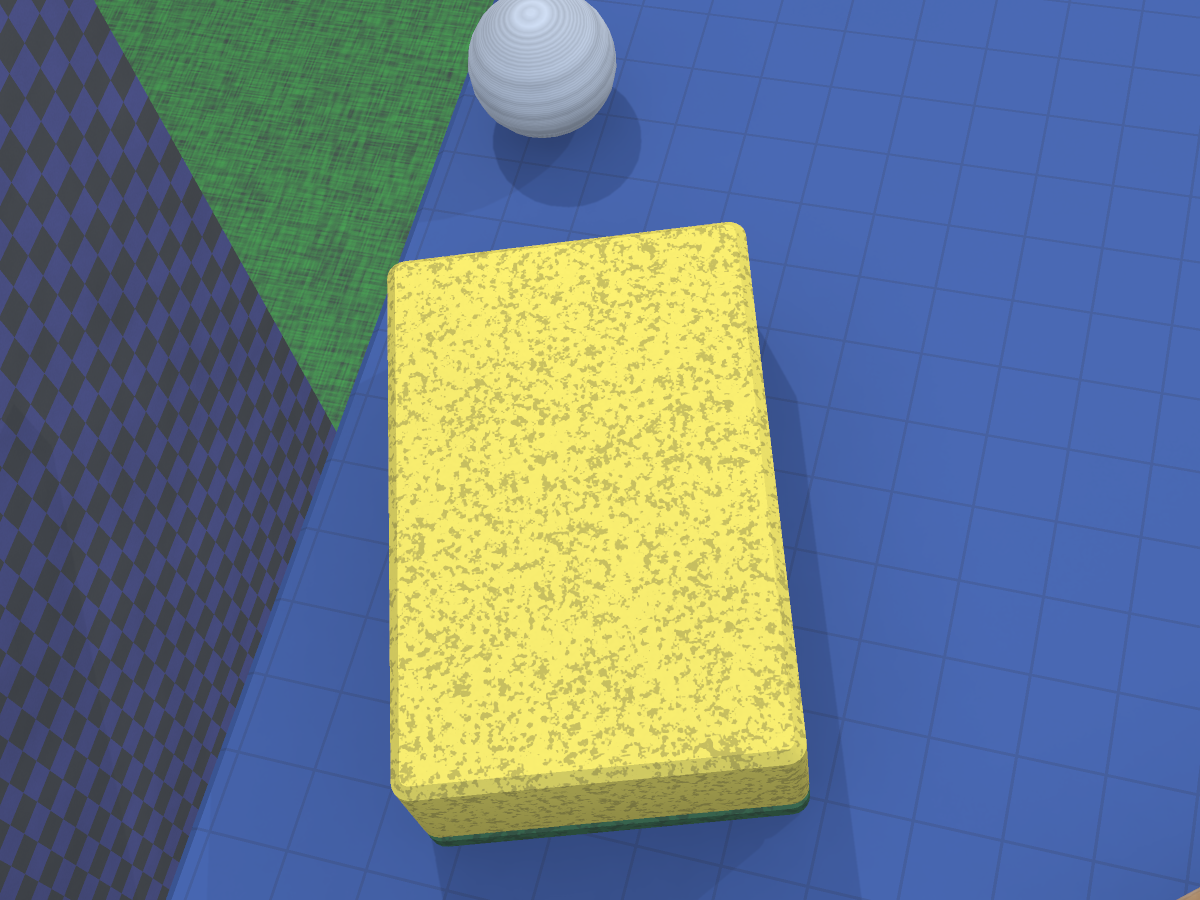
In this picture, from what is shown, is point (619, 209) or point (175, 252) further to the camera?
point (175, 252)

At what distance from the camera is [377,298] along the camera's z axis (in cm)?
112.8

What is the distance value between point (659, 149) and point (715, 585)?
127mm

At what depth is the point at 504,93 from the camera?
382 mm

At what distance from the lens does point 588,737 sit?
0.302 meters

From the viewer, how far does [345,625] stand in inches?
13.98

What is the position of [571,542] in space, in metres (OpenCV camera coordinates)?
(-0.005, 0.017, 0.319)

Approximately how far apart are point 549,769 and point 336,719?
0.064 metres

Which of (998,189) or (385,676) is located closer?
(385,676)

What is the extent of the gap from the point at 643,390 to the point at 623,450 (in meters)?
0.013

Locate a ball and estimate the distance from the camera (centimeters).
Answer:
(542, 65), 37.7 centimeters

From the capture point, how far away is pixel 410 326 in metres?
0.344

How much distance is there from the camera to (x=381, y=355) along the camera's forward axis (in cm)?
38.3

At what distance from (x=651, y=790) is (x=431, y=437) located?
79 millimetres

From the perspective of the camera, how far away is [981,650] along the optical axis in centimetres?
33.6

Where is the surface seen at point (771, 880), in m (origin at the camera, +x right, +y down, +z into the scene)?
(0.031, 0.079, 0.322)

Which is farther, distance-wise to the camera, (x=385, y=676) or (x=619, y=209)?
(x=619, y=209)

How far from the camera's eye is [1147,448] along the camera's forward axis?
0.351 m
